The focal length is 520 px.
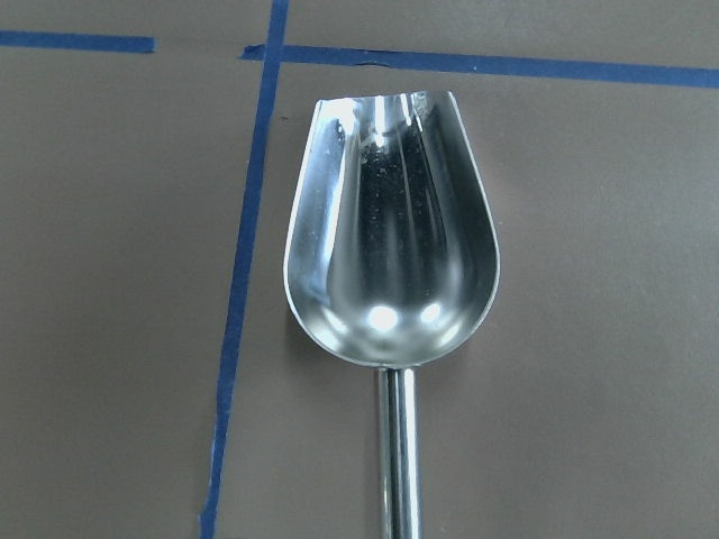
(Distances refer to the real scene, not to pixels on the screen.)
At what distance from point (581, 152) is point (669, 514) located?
18.6 cm

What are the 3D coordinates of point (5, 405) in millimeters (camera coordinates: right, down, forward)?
(-203, 79, 294)

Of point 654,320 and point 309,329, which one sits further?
point 654,320

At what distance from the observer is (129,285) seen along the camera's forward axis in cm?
29.4

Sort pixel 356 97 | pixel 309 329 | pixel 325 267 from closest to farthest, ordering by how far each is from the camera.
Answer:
pixel 309 329 → pixel 325 267 → pixel 356 97

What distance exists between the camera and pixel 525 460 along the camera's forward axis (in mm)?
262

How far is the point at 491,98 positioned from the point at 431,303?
0.388ft

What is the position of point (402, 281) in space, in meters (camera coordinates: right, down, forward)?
(0.021, 0.007, 0.257)

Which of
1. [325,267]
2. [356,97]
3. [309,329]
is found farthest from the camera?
[356,97]

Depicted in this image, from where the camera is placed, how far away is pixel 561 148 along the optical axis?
0.28 meters

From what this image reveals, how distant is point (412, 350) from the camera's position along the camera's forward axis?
24.4cm

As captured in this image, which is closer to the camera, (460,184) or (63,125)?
(460,184)

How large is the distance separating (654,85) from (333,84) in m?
0.17

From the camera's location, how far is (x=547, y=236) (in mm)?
271

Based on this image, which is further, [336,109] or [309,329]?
[336,109]

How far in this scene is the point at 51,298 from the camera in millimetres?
298

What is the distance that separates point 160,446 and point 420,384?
146 mm

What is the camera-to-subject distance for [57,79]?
0.31m

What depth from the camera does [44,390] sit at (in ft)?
0.96

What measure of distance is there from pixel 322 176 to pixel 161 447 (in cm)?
17.1

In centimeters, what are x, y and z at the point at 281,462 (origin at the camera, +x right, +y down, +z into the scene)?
(-4.2, 10.3, 27.5)

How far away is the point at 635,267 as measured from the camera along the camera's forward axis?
26.6 cm

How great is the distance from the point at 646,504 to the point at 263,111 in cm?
28.6
